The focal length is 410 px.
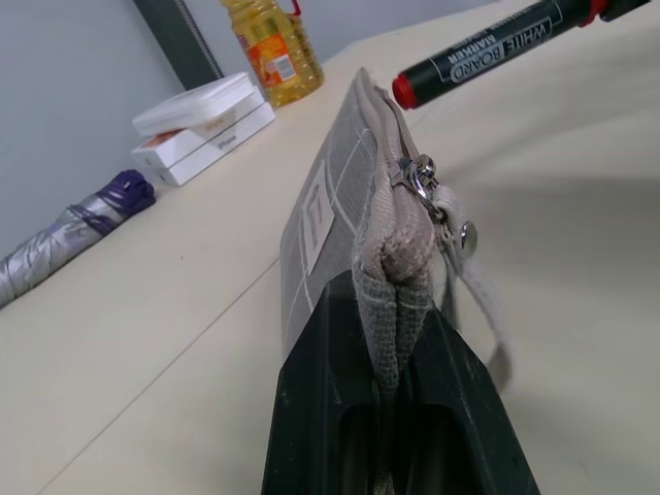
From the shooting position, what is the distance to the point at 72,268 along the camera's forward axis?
0.453 m

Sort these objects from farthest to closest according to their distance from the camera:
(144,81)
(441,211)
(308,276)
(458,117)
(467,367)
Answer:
(144,81) → (458,117) → (308,276) → (441,211) → (467,367)

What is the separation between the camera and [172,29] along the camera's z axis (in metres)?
0.835

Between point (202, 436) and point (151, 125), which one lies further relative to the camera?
point (151, 125)

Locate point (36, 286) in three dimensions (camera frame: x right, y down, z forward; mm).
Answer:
(-332, 41, 457)

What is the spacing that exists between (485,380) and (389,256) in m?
0.023

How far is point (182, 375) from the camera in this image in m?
0.225

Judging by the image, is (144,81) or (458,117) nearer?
(458,117)

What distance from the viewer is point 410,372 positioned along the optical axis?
61mm

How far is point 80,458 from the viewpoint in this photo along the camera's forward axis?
205 mm

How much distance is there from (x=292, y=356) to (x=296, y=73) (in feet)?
2.021

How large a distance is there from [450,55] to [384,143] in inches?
4.38

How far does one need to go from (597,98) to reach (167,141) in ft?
1.501

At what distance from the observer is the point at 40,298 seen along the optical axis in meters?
0.420

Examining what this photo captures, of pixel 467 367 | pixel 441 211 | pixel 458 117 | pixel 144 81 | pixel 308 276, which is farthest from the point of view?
pixel 144 81

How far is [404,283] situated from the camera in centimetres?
6.3

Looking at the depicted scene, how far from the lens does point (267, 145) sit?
0.513 metres

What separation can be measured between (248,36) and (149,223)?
32.2 cm

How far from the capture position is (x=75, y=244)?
0.472 meters

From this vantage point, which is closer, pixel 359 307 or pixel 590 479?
pixel 359 307

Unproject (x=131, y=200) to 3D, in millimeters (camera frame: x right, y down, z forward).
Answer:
(-244, -61, 500)

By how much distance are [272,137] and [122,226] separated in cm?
22.0

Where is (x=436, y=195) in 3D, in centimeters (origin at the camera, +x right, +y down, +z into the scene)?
(2.4, -1.2, 9.2)
